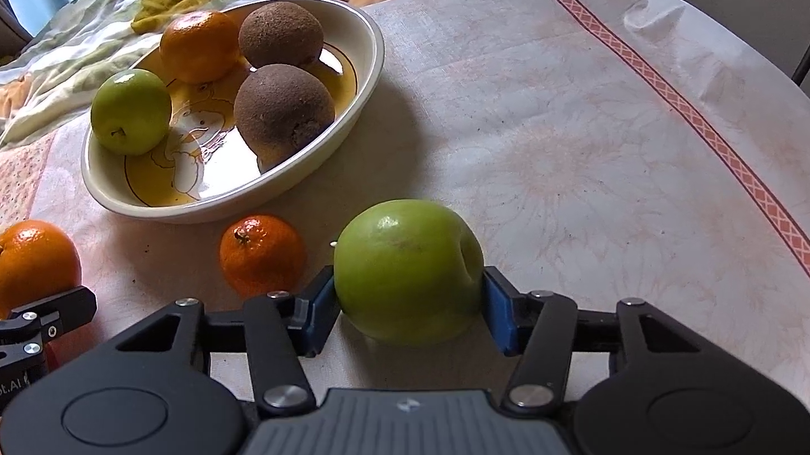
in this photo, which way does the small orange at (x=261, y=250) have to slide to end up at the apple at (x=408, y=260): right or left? right
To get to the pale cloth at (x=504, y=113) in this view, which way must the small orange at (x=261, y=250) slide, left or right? right
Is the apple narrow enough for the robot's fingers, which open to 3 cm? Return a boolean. false
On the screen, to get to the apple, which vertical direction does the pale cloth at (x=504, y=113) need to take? down
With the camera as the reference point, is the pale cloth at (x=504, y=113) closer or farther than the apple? farther
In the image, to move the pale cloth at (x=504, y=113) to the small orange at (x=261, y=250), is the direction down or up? down
